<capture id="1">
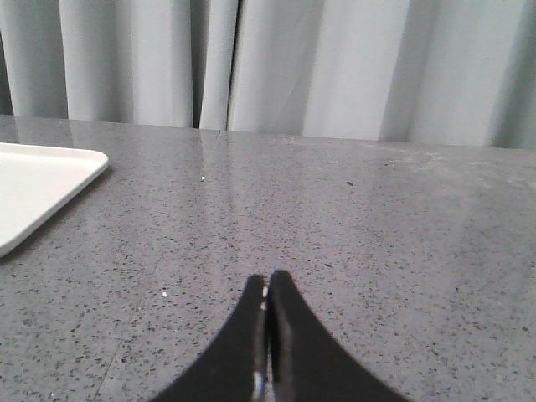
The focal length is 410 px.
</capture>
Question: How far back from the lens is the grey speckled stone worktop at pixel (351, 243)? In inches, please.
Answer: 13.3

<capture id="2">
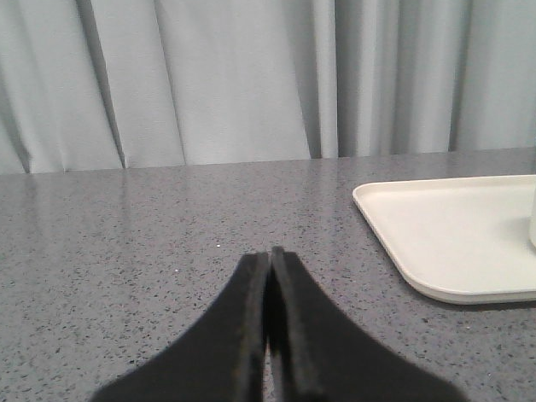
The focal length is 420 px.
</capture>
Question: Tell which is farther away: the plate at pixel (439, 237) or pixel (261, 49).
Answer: pixel (261, 49)

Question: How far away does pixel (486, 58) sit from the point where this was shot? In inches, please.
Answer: 24.8

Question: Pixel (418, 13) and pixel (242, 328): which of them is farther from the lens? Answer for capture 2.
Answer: pixel (418, 13)

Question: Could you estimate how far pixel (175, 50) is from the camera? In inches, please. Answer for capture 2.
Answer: 23.1

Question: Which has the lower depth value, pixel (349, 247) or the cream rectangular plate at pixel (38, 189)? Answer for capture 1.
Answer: pixel (349, 247)

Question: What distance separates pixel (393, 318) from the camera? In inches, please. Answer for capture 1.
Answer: 10.1

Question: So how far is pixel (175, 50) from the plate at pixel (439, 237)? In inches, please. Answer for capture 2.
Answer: 17.0

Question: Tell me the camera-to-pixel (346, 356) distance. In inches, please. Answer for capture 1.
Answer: 2.9

